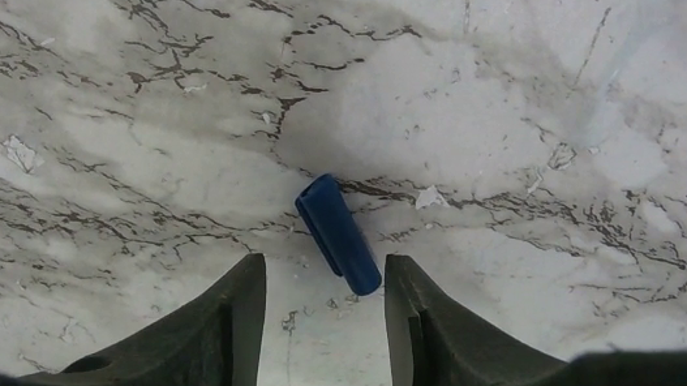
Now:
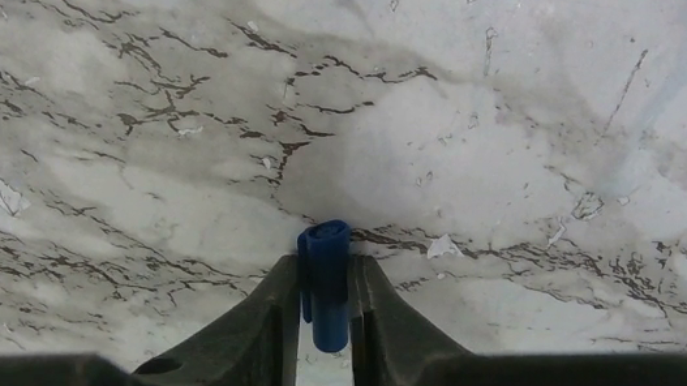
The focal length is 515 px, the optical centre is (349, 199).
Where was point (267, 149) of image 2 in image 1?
[267, 104]
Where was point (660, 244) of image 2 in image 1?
[629, 192]
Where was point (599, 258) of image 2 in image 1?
[573, 207]
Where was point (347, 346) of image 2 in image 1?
[342, 296]
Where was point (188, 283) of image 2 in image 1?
[192, 237]
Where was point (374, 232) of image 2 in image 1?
[366, 184]
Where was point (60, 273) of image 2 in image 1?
[71, 229]
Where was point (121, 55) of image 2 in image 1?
[131, 16]
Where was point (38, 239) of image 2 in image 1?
[51, 195]
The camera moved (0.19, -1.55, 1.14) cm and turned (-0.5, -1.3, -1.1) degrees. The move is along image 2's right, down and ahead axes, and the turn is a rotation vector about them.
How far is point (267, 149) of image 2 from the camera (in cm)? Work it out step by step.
Same point in image 1: (267, 104)
Lens distortion: small
Without the rotation = (267, 104) rotated by (0.5, 1.3, 1.1) degrees = (281, 98)
Shift in y = 98 - 149 = -51 px
Pixels from centre = 98 - 199 = -101 px
Depth = (focal length * move down - pixels from centre * move ahead) / shift = (515 * (-1.55) - (-101) * 1.14) / (-51) = (-798.25 - (-115.14)) / (-51) = -683.11 / (-51) = 13.4 cm
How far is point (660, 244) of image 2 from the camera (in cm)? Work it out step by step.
Same point in image 1: (629, 192)
Lens distortion: small
Without the rotation = (629, 192) rotated by (0.5, 1.3, 1.1) degrees = (644, 193)
Shift in y = 193 - 244 = -51 px
Pixels from centre = 193 - 199 = -6 px
Depth = (focal length * move down - pixels from centre * move ahead) / shift = (515 * (-1.55) - (-6) * 1.14) / (-51) = (-798.25 - (-6.84)) / (-51) = -791.41 / (-51) = 15.5 cm
